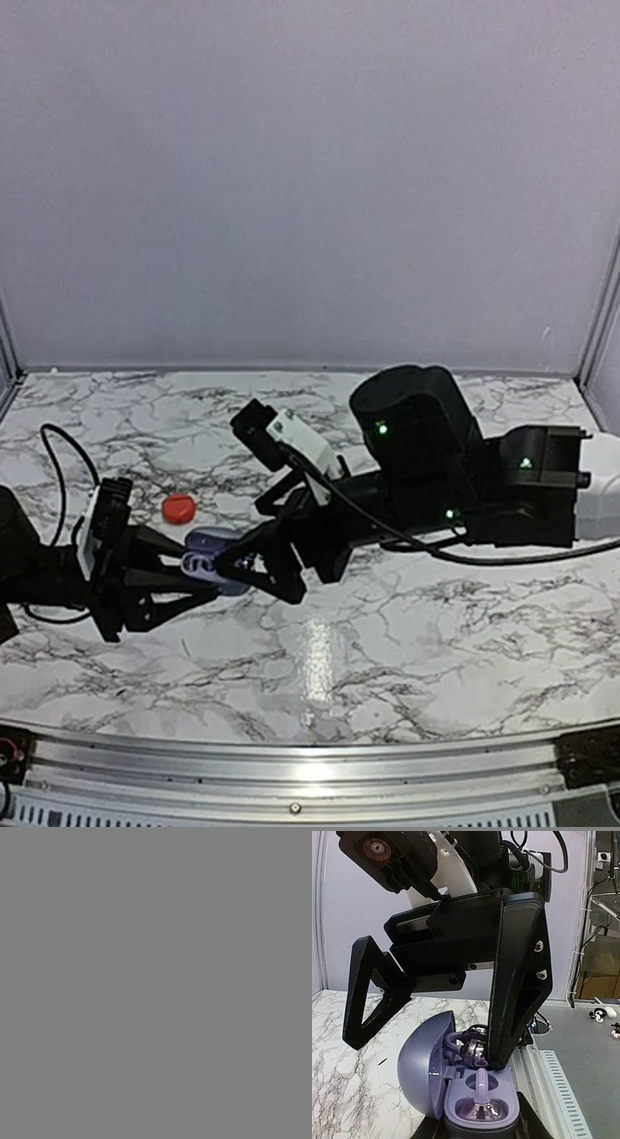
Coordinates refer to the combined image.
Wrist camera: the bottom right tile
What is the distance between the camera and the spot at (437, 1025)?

The spot at (437, 1025) sits about 9.4cm away.

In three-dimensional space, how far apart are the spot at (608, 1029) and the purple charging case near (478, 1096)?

The distance is about 68.1cm.

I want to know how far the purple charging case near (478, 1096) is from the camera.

Close to 6.8cm.

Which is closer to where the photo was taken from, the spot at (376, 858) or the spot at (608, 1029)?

Going with the spot at (376, 858).

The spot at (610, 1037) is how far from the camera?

53.3cm from the camera.

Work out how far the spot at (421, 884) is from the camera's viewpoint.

11.4cm or so.

